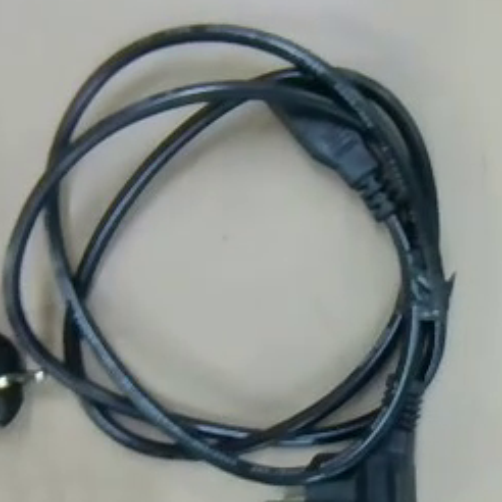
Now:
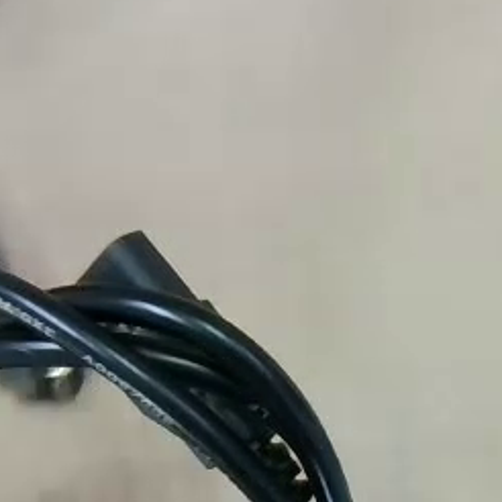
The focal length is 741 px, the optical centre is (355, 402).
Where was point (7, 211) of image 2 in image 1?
out of view
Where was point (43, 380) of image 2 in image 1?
out of view
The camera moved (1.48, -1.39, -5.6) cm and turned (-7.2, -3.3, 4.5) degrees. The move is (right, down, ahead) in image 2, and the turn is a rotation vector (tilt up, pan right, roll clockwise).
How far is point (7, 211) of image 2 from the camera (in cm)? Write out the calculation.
Same point in image 1: out of view, so can't triangulate
Depth ≈ 31.2 cm
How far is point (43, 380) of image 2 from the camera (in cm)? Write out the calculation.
Same point in image 1: out of view, so can't triangulate
Depth ≈ 31.6 cm
